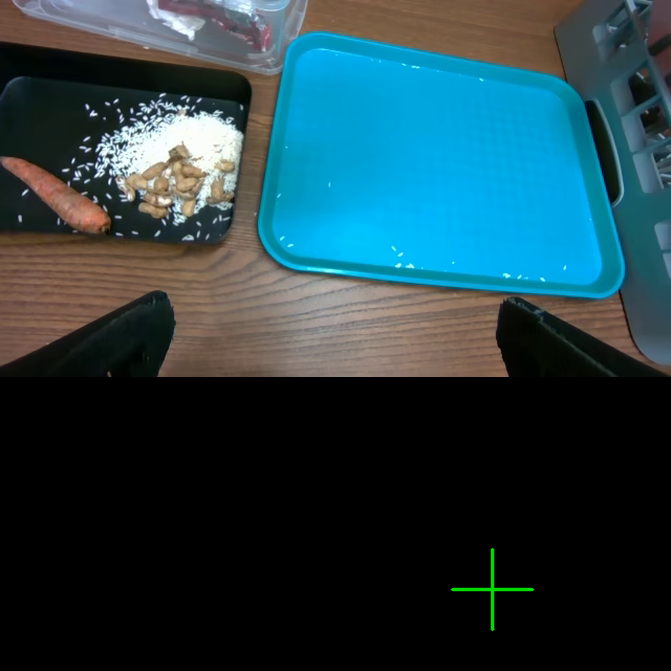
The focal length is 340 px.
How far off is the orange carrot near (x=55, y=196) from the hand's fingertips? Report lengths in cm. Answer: about 32.7 cm
